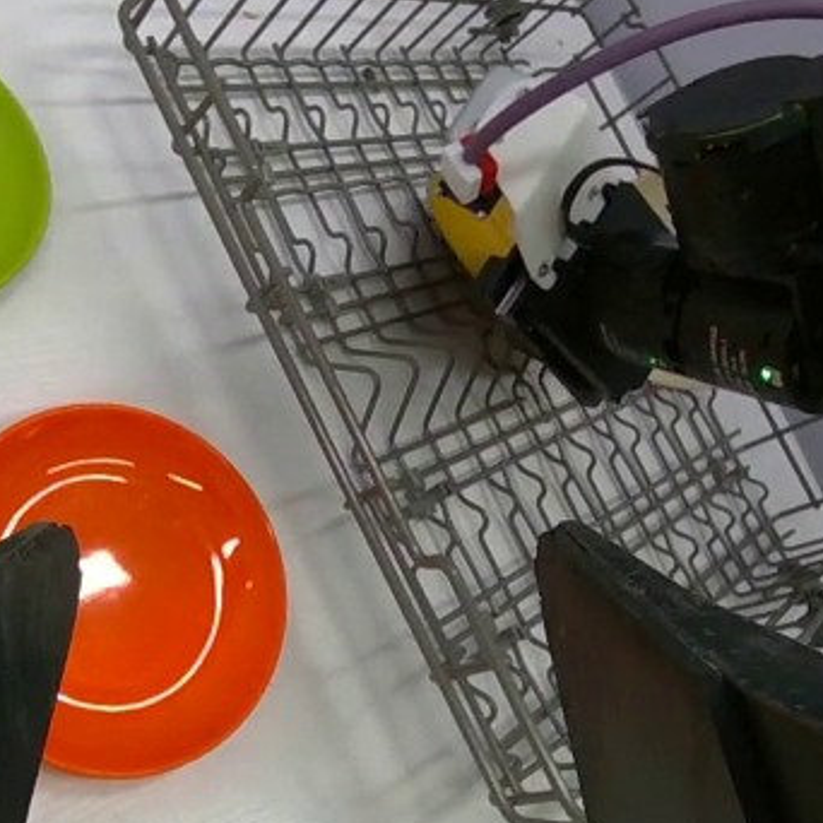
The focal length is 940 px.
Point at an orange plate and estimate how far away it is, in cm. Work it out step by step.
Position in the image: (179, 629)
Edges: (22, 422), (222, 740)
Size in the image = √((222 − 22)² + (740 − 422)²) = 376 px
Physical size ≈ 15.0 cm
Depth = focal length × physical size / size in the image = 940 × 15.0 / 376 = 37.5 cm
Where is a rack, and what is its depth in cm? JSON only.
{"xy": [314, 63], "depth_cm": 57.8}
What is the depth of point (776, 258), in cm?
31.0
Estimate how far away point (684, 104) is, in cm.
31.5
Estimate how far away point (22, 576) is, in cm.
12.3
